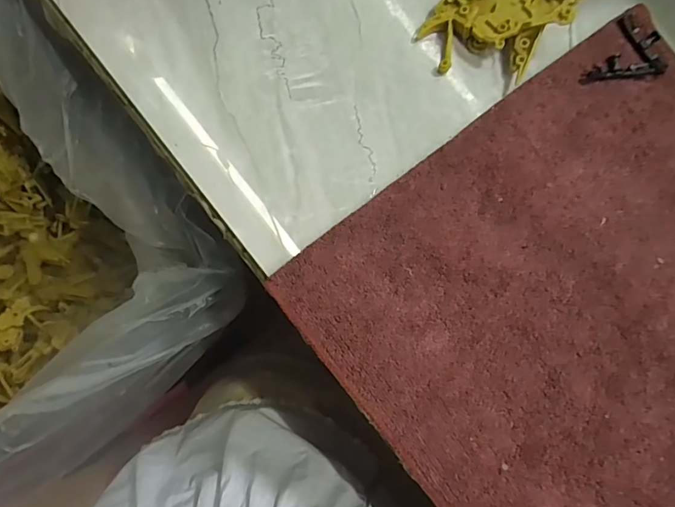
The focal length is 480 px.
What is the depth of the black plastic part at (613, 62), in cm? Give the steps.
Edges: (583, 74), (664, 73)
Actual size ≈ 5.7 cm
Size in the image = √((664 − 583)² + (74 − 73)²) = 81 px
Depth = focal length × actual size / size in the image = 480 × 5.7 / 81 = 33.8 cm
